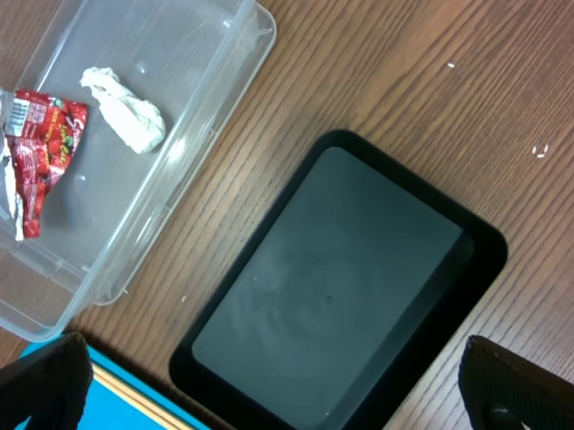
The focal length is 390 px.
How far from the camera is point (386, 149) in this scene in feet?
1.172

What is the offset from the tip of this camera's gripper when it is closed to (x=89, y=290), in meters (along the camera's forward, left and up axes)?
(0.215, 0.158, -0.028)

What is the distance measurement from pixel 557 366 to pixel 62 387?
1.397 feet

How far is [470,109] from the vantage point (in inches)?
13.84

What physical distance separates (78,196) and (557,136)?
449 mm

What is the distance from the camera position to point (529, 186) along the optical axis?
1.163 ft

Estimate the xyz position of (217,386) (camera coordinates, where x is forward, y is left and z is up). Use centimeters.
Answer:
(37.7, 6.9, -16.8)

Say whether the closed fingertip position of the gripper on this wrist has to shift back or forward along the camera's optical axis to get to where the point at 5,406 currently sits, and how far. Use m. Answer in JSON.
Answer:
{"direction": "back", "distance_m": 0.030}

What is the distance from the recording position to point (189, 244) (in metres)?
0.372

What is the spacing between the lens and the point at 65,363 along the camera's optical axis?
3.26 inches

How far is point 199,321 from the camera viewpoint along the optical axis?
1.232ft

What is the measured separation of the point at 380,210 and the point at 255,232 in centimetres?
11.8

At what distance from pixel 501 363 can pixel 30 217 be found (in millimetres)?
368

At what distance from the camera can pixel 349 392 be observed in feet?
1.222

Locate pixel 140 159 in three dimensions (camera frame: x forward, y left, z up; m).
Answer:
(0.367, 0.141, 0.053)

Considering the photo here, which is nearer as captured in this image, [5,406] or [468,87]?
[5,406]

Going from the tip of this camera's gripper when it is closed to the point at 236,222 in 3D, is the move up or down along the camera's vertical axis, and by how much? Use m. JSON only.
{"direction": "up", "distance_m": 0.027}

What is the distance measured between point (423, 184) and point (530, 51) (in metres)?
0.148

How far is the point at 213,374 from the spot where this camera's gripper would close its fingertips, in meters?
0.316

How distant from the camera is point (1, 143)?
0.366 metres

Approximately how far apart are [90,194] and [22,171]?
0.060 metres

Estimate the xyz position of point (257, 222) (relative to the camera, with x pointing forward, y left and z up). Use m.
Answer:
(0.368, 0.028, -0.007)

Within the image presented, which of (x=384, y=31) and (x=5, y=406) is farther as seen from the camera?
(x=384, y=31)

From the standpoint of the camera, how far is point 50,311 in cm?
38.4
